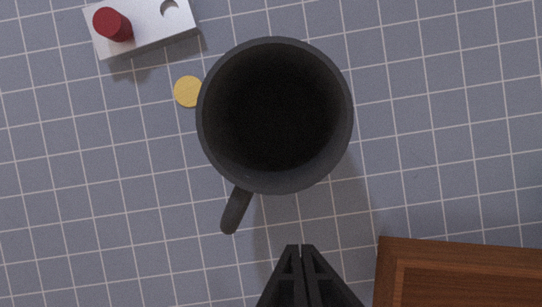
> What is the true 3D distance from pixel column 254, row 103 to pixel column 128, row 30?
About 9.7 centimeters.
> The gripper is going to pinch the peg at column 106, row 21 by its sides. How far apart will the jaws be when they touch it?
About 1.9 centimeters.
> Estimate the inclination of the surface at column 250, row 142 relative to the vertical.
About 90 degrees.
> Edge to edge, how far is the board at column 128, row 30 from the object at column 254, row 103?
About 4.8 centimeters.
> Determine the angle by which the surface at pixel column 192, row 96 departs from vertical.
About 90 degrees.
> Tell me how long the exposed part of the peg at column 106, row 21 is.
About 1.7 centimeters.
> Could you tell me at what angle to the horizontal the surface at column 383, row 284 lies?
About 90 degrees.
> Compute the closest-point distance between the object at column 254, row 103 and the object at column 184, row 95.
About 2.2 centimeters.
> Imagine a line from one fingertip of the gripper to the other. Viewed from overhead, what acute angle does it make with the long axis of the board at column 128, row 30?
About 17 degrees.
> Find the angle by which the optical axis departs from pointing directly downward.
About 5 degrees.
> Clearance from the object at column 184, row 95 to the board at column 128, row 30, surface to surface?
About 2.5 centimeters.
